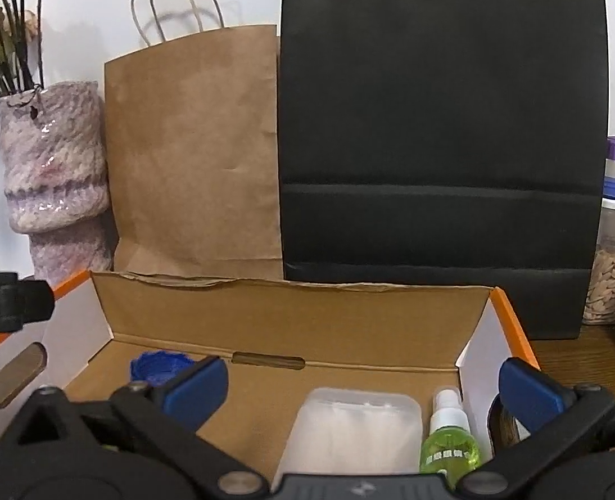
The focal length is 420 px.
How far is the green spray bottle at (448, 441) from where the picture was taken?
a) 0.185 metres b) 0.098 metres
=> a
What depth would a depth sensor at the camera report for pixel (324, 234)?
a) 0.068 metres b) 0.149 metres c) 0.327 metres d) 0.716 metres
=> c
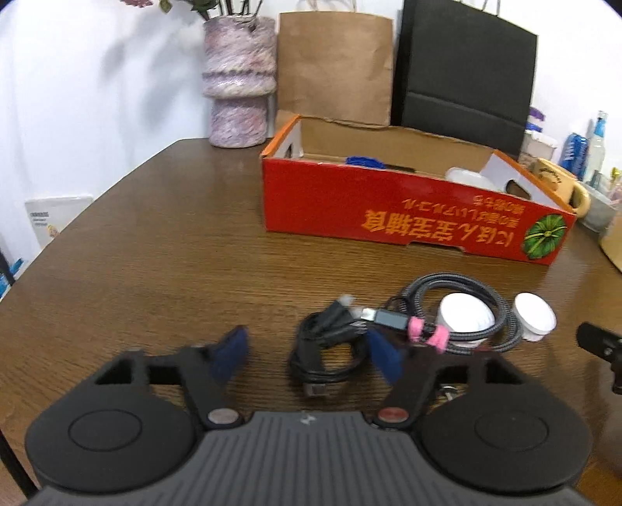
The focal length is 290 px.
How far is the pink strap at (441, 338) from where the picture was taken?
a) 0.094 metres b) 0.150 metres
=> b
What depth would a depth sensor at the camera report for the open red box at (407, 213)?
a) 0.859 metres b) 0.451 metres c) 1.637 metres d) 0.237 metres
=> d
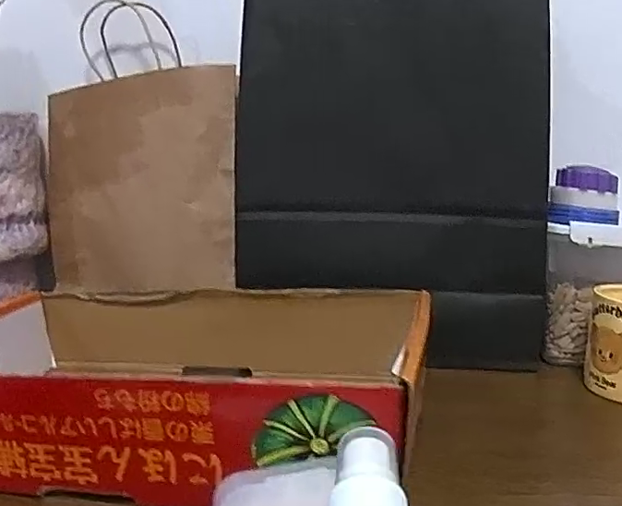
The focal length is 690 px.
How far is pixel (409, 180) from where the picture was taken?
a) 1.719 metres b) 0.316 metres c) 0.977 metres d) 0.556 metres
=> d
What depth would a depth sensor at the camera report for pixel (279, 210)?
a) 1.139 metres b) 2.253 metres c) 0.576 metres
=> c
